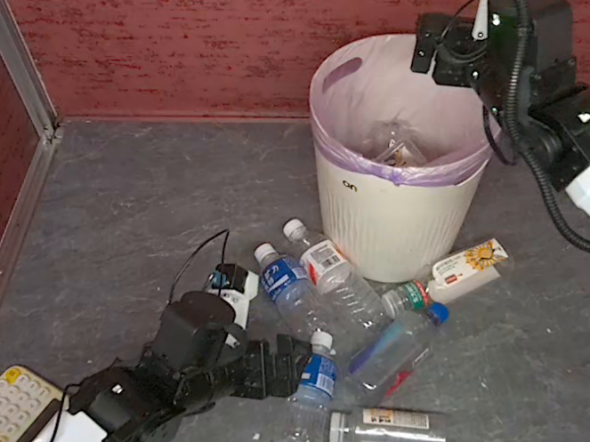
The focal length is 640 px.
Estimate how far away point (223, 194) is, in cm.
113.4
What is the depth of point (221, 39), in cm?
112.3
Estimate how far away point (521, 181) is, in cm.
115.9
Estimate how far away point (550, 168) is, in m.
0.55
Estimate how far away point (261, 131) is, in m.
1.24
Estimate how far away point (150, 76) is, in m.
1.20
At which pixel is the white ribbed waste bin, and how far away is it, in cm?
(403, 234), 90.2 cm
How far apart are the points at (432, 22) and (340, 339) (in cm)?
50.7
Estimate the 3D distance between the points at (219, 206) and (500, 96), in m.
0.65
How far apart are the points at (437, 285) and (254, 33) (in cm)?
52.6
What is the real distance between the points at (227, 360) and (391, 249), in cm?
34.0
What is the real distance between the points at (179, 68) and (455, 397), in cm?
73.4
